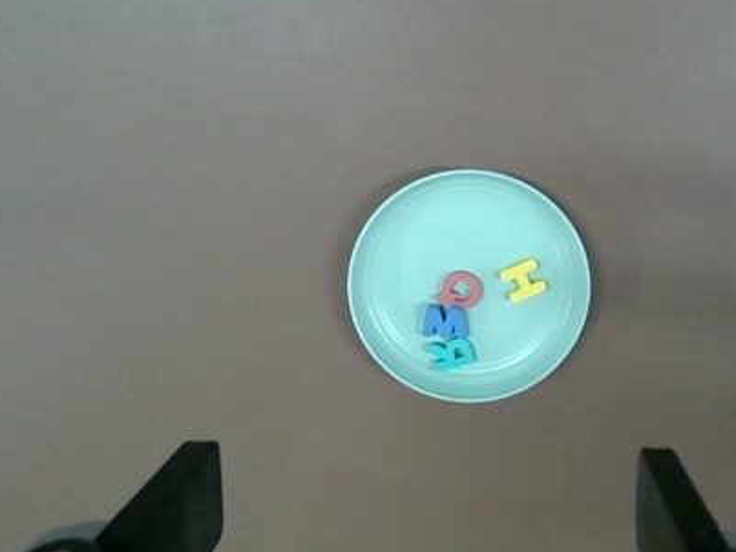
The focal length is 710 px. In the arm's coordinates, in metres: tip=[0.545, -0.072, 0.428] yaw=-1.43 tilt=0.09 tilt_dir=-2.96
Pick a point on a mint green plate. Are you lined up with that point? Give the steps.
Mint green plate: at (475, 222)
Going straight down, the gripper lands at: (460, 201)
Offset right in the image ≈ 0.012 m
Offset up in the image ≈ -0.018 m
Image right, in the arm's axes = (cos(yaw), sin(yaw)) = (cos(-1.43), sin(-1.43)) = (0.140, -0.990)
Image up, in the arm's axes = (-sin(yaw), cos(yaw)) = (0.990, 0.140)
Move = offset right × image right + offset up × image up = 0.012 × (0.140, -0.990) + (-0.018) × (0.990, 0.140) = (-0.016, -0.014) m
New position = tip + move = (0.545, -0.072) + (-0.016, -0.014) = (0.529, -0.086) m
Length of the move = √((-0.016)² + (-0.014)²) = 0.021 m
Lined up (within 0.02 m)? 0.021 ≥ 0.02, so no
